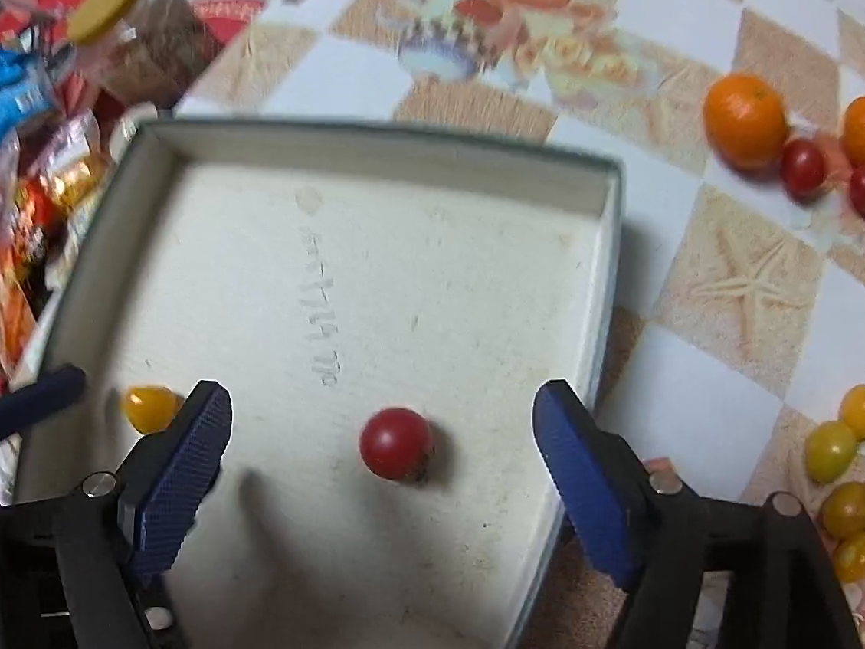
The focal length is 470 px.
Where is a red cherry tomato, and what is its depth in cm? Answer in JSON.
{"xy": [394, 445], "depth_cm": 13.4}
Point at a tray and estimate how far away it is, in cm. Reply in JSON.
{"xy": [339, 601], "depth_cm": 13.6}
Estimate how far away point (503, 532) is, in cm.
13.2
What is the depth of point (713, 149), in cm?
15.5
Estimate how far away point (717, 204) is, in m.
0.149
